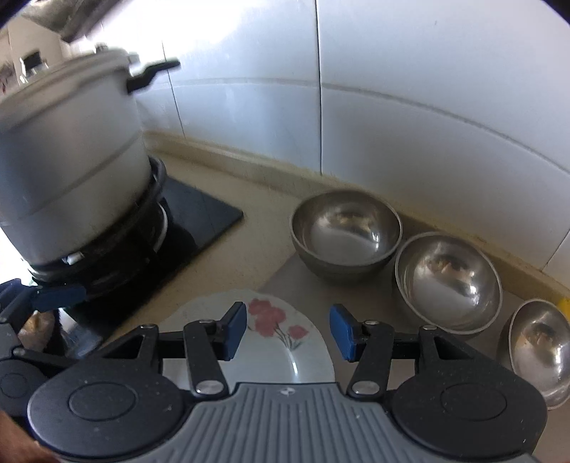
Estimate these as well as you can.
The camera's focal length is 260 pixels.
Prompt: Q: distance between the surface at (66, 197) and the surface at (207, 219)?
Response: 20.2 cm.

Prompt: What's the distance from my viewpoint to the surface at (196, 156)?
Response: 47.7 cm.

Prompt: I want to know how far the surface at (425, 58) is from the camera.
Response: 17.3 cm.

Prompt: How far would I have to move to get from the surface at (196, 156) to the surface at (97, 256) in a straight line?
Response: 31.7 cm.

